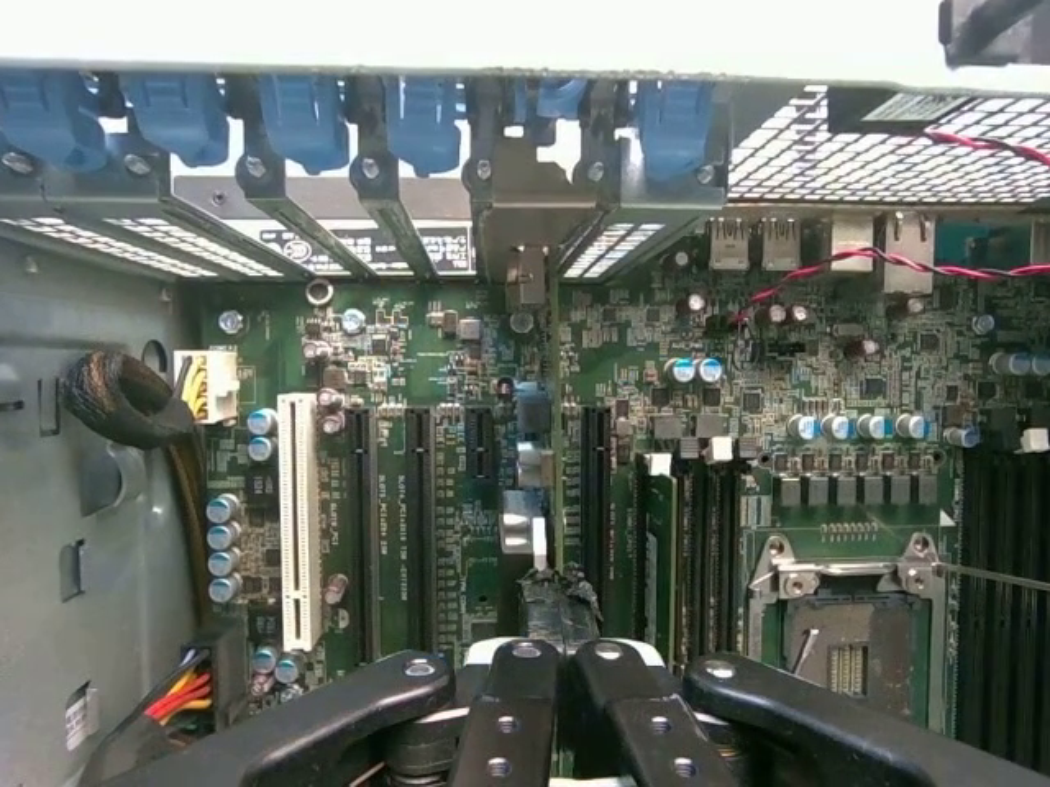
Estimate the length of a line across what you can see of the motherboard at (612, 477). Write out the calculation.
Physical size ≈ 27.4 cm
Edge pixels: (208, 464), (964, 489)
Apparent size = √((964 − 208)² + (489 − 464)²) = 756 px
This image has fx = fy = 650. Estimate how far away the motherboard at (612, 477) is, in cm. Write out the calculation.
Distance from the camera = focal length × physical size ÷ apparent size = 650 × 27.4 ÷ 756 = 23.6 cm
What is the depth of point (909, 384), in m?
0.236
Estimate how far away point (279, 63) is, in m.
0.075
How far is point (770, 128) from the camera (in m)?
0.135
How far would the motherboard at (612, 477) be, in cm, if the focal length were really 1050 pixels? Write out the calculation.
Distance from the camera = focal length × physical size ÷ apparent size = 1050 × 27.4 ÷ 756 = 38.1 cm
